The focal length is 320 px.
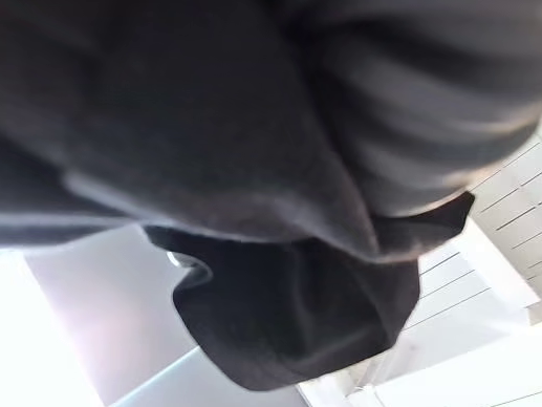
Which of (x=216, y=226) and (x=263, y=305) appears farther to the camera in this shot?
(x=263, y=305)

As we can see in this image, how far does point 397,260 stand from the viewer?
0.089 meters

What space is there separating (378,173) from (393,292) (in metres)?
0.043

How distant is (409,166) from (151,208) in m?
0.058

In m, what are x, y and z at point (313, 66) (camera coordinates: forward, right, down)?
(0.066, 0.009, -0.028)

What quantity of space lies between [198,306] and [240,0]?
0.085m

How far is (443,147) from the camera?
70mm

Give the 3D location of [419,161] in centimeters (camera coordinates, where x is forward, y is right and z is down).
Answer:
(7.4, 3.5, -1.0)

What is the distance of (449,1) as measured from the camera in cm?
5.2

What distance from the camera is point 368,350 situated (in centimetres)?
9.6

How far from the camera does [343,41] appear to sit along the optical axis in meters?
0.062

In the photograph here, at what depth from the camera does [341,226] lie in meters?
0.074

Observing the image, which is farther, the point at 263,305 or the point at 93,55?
the point at 263,305

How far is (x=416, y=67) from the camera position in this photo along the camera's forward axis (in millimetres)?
60

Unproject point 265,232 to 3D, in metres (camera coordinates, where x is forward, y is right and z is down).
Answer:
(0.071, -0.001, 0.007)

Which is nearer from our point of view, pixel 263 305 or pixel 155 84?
pixel 155 84

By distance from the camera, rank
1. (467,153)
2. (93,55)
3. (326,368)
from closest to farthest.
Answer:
(93,55), (467,153), (326,368)

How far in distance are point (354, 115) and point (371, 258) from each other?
0.037 meters

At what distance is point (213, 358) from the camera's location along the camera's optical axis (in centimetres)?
11.0

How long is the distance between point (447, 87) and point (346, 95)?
0.020 metres

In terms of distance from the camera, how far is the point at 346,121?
0.073 metres

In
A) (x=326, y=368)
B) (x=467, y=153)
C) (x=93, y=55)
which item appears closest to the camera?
(x=93, y=55)

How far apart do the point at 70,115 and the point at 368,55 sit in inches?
2.10
